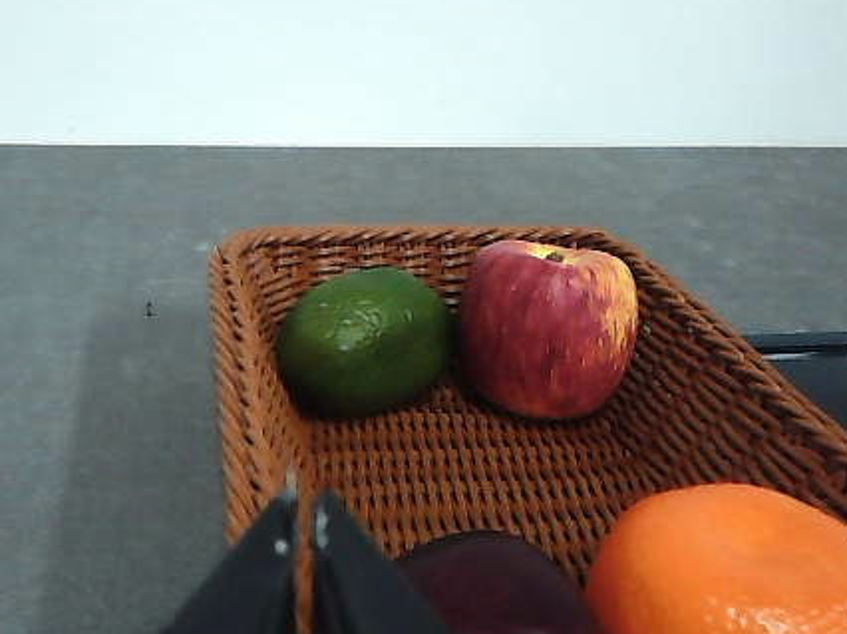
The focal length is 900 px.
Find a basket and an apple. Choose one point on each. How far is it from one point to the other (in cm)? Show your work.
Basket: at (698, 410), depth ≈ 33.9 cm
Apple: at (549, 315), depth ≈ 34.3 cm
Gap across the image ≈ 6.5 cm
Depth gap = 34.3 - 33.9 = 0.4 cm
Total distance = √(gap across the image² + depth gap²) = √(6.5² + 0.4²) = 6.5 cm
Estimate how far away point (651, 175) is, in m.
0.718
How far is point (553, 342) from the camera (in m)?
0.344
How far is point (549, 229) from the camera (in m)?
0.429
